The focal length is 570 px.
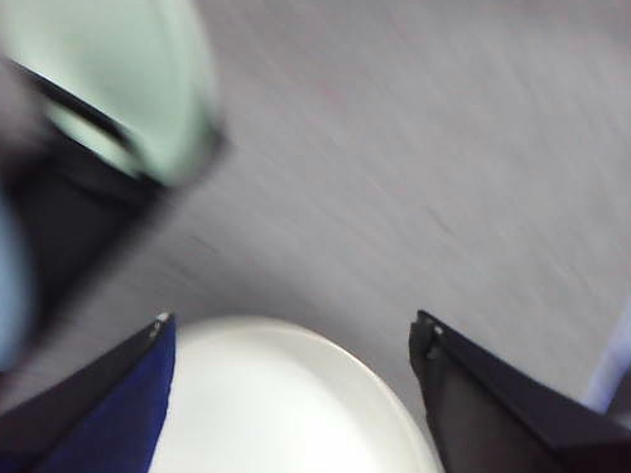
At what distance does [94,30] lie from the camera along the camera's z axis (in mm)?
386

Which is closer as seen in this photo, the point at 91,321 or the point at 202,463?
the point at 202,463

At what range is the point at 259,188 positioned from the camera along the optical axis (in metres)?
0.437

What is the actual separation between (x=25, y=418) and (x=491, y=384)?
0.073 metres

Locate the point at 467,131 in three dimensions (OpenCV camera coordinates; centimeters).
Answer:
(11.7, -8.1, 44.3)

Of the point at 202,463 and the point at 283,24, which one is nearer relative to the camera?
the point at 202,463

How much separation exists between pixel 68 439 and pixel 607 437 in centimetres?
7.4

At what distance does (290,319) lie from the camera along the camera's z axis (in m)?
0.381

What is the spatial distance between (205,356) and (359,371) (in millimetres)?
96

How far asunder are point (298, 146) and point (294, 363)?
0.181 m

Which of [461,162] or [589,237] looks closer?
[589,237]

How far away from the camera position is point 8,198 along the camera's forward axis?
0.440 metres

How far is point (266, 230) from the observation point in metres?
0.418

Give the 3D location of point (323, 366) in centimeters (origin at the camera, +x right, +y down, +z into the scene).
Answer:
(0.5, 7.8, 34.7)

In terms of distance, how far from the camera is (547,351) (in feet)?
1.179

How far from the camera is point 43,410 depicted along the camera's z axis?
0.286 feet

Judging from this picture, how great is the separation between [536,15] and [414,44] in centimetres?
10.9

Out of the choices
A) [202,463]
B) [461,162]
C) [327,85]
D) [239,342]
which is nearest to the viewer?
[202,463]

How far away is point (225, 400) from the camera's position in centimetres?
35.1

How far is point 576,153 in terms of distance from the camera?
425mm

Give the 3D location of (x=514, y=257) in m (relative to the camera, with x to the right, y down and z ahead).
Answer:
(0.133, 0.014, 0.390)

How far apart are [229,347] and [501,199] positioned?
0.708 feet

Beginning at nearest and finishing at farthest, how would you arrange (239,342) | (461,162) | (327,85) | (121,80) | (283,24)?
1. (239,342)
2. (121,80)
3. (461,162)
4. (327,85)
5. (283,24)
